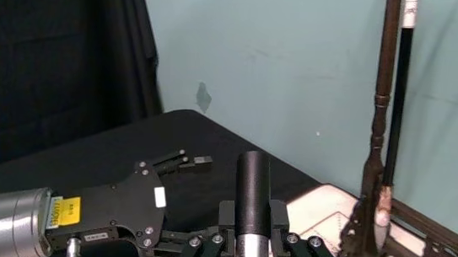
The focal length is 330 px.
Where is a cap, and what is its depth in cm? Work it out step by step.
Location: (253, 195)
Opposite edges: (253, 151), (253, 233)
Span in pixels = 233 − 151 = 82 px
Physical span ≈ 4.0 cm
Depth = focal length × physical span ÷ span in pixels = 330 × 4.0 ÷ 82 = 16.1 cm
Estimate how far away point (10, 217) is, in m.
0.246
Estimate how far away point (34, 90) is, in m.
0.761
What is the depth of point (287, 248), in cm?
14.3
